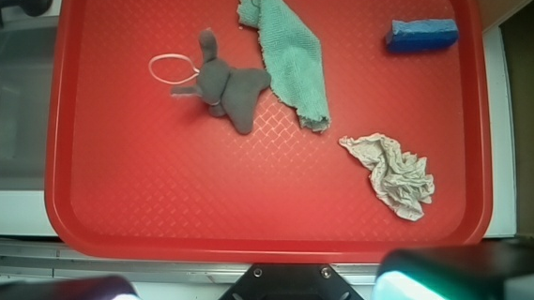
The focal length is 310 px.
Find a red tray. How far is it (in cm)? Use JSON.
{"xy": [159, 190], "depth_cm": 29.1}
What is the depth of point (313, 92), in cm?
28.3
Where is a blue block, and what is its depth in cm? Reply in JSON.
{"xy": [421, 35], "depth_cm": 28.1}
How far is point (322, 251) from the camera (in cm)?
27.6
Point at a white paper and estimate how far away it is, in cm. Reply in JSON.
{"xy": [392, 172], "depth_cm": 27.4}
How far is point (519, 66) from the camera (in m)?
0.294
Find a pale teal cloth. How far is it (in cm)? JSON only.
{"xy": [295, 54], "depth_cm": 29.0}
